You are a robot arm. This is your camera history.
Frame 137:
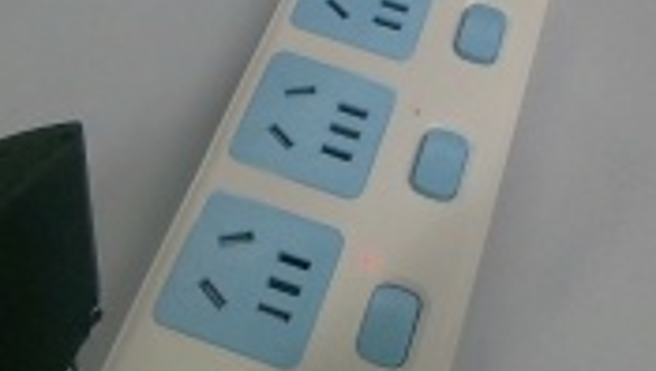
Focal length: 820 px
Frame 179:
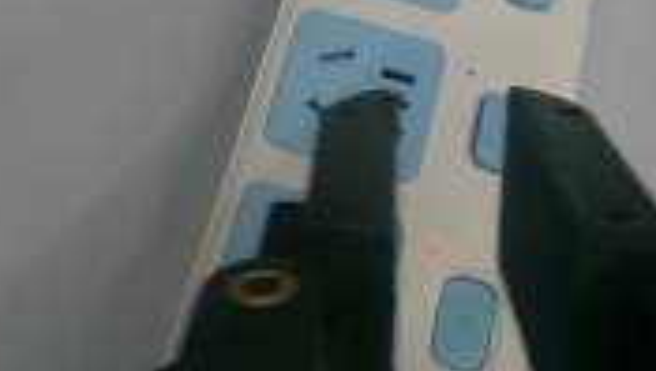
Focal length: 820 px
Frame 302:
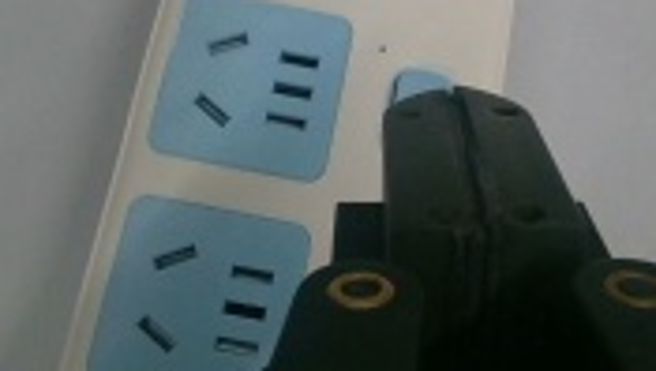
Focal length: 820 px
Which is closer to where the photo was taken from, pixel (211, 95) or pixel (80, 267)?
Pixel (211, 95).
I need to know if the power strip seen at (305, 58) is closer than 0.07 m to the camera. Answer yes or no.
No.
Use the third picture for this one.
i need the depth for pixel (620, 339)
Approx. 0.066 m.
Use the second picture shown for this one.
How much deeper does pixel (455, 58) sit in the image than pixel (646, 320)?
Approx. 0.106 m.
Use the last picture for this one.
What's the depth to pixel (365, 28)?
Approx. 0.161 m.
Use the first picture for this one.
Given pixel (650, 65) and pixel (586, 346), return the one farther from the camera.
Pixel (650, 65).
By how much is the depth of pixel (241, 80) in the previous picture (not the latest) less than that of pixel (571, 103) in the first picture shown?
0.037 m.
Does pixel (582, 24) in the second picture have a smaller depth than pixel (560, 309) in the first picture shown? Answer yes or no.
Yes.
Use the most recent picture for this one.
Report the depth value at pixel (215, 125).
Approx. 0.158 m.
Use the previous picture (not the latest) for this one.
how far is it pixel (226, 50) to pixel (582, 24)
Approx. 0.090 m.
